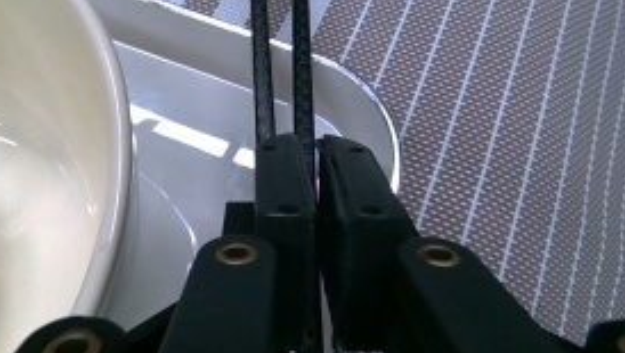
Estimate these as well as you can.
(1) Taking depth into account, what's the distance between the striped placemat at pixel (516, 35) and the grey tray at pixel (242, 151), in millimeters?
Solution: roughly 101 millimeters
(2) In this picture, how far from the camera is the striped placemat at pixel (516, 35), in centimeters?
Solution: Approximately 17.1 centimeters.
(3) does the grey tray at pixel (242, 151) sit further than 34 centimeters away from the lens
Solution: no
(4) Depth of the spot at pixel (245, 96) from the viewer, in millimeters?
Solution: The spot at pixel (245, 96) sits about 150 millimeters away.
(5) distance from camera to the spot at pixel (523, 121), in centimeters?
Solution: Estimated at 16.0 centimeters.
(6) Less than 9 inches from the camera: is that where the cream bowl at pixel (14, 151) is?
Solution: yes
